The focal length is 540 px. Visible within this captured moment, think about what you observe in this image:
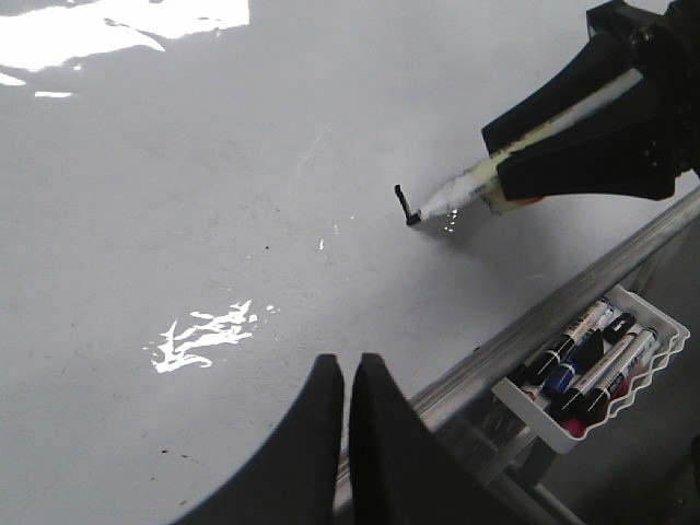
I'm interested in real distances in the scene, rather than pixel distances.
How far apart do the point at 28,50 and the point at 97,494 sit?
0.151 metres

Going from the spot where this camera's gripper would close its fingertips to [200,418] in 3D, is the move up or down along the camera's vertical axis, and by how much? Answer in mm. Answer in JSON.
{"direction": "down", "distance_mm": 32}

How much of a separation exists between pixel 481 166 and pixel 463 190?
0.048ft

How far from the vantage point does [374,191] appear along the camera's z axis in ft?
0.844

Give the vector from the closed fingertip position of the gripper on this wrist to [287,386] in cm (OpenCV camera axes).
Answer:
(-2.6, 2.7, 10.4)

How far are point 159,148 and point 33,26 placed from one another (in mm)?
56

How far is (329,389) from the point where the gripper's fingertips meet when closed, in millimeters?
24

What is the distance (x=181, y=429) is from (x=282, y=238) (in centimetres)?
8.2

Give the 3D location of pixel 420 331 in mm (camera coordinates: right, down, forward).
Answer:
(34, 45, 263)

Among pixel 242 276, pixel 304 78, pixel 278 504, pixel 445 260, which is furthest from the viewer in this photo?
pixel 445 260

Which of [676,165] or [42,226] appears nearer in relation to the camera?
[42,226]

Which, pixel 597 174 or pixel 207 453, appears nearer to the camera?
pixel 207 453

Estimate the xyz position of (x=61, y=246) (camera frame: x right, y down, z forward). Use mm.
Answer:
(-97, 2, 183)

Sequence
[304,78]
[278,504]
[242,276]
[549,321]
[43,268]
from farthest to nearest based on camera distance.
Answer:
[549,321] > [304,78] > [242,276] > [43,268] > [278,504]

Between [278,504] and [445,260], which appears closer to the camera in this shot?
[278,504]

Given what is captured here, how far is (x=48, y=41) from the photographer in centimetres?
19.0

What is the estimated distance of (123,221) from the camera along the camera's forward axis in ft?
0.638

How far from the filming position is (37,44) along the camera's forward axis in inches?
7.39

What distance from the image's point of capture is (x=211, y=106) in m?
0.218

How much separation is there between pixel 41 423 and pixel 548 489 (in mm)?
1140

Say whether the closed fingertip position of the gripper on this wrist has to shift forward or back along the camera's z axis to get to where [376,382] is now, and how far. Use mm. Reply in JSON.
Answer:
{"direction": "back", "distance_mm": 19}

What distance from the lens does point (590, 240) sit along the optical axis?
35.1 cm

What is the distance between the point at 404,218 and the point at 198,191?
10.3cm

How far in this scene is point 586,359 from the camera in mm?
509

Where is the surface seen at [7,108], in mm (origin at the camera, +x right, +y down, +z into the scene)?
(-114, -44, 180)

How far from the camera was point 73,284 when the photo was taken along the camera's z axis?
184 mm

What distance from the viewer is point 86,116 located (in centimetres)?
19.3
